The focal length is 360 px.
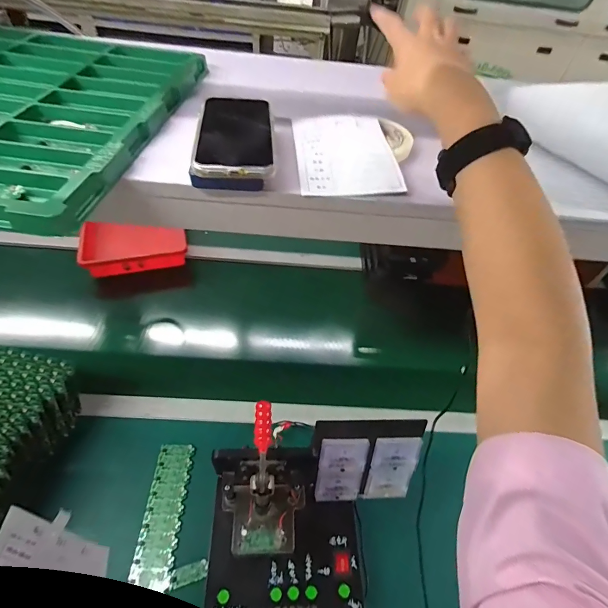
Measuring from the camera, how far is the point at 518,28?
2.032 meters

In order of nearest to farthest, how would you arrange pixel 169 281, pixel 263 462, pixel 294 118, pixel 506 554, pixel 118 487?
pixel 506 554, pixel 263 462, pixel 294 118, pixel 118 487, pixel 169 281

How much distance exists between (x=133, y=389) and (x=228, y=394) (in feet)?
0.599

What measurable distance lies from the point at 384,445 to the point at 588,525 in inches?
13.02

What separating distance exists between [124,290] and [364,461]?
0.718 meters

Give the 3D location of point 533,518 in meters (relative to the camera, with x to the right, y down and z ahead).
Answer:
(0.125, 0.116, 0.193)

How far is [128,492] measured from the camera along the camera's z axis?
0.637 m

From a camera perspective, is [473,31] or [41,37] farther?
[473,31]

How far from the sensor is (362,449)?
49.3 centimetres

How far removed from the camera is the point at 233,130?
368 millimetres

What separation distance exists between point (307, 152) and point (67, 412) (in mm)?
553

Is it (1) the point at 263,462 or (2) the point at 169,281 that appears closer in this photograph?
(1) the point at 263,462

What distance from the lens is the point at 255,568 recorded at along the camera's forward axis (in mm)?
492

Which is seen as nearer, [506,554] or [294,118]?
[506,554]

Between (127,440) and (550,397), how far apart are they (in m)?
0.673

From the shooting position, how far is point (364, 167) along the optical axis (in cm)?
37.6

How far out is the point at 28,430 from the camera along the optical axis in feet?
1.729

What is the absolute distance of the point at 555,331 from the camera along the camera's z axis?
0.759ft

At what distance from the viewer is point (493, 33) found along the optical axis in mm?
2058

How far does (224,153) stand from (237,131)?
0.050 m

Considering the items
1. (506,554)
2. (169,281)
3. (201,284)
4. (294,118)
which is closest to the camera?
(506,554)

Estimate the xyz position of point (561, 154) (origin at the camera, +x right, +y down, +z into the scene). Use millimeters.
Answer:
(304, -177, 421)

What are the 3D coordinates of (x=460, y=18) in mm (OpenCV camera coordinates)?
(894, -1630, 2029)
